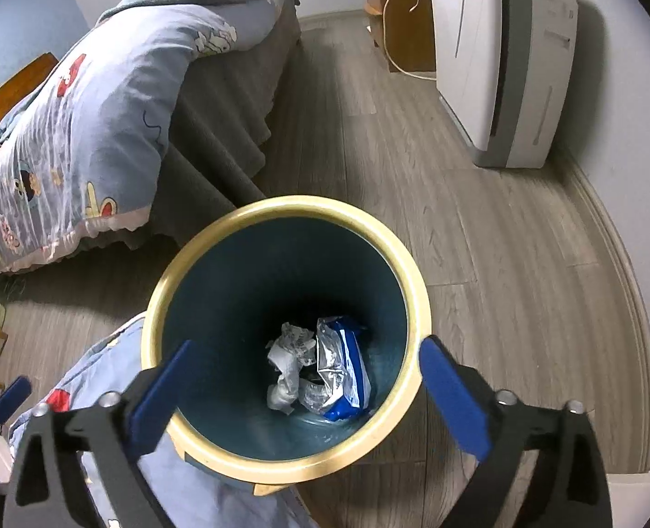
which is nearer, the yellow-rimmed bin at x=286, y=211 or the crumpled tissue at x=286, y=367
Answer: the yellow-rimmed bin
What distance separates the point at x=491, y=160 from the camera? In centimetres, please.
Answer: 58.3 centimetres
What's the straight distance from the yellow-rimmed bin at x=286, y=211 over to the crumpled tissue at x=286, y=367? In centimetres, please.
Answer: 21.0 centimetres
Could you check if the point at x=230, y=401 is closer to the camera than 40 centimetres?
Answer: yes
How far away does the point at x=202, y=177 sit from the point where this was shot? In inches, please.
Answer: 14.0 inches
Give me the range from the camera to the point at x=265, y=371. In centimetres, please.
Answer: 40.1 centimetres
